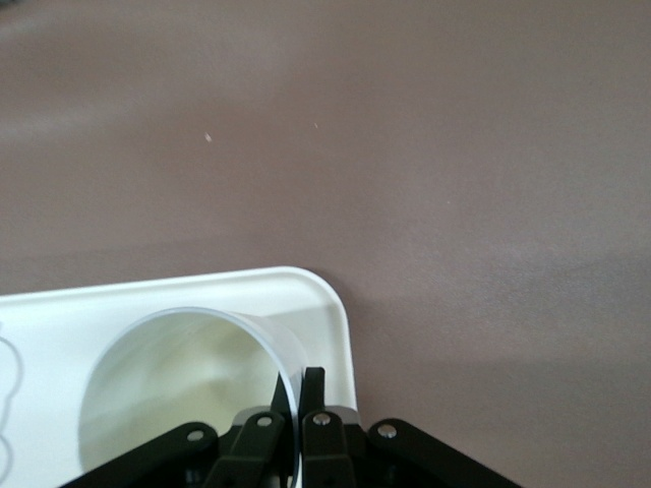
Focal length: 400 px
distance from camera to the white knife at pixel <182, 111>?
I can't see the white knife here.
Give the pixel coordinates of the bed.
I can't tell, because I don't see any bed.
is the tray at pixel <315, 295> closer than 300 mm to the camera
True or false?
true
